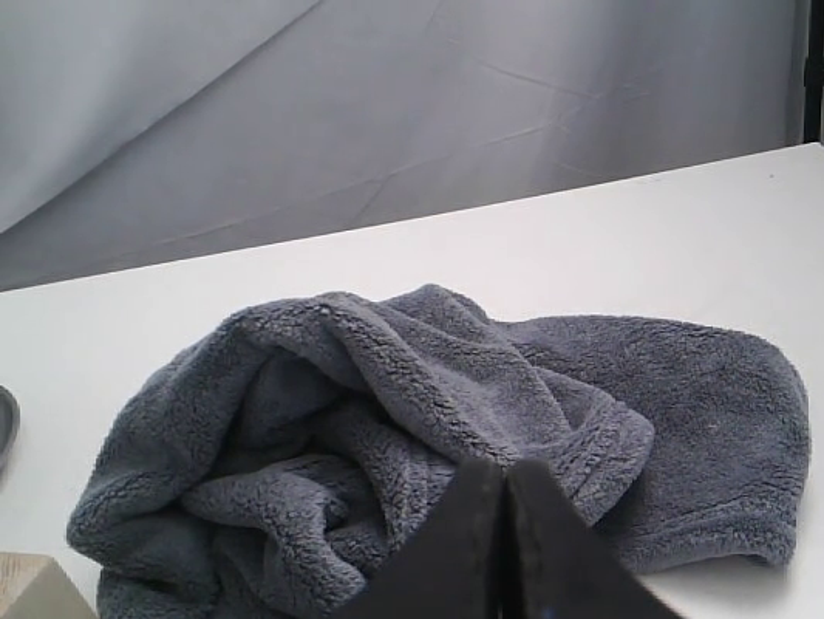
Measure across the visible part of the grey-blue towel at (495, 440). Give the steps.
Actual size ~ 30.7 cm
Edge pixels: (75, 548), (790, 365)
Size in the image = sqrt((790 - 75)**2 + (548 - 365)**2) = 738 px
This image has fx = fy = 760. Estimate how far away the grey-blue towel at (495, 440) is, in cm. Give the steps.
Distance from the camera = focal length * actual size / size in the image = 760 * 30.7 / 738 = 31.6 cm
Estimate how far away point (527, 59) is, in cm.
99.6
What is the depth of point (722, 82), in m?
1.047
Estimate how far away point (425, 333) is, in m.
0.343
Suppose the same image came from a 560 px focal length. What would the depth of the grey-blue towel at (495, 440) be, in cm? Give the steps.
Distance from the camera = focal length * actual size / size in the image = 560 * 30.7 / 738 = 23.3 cm
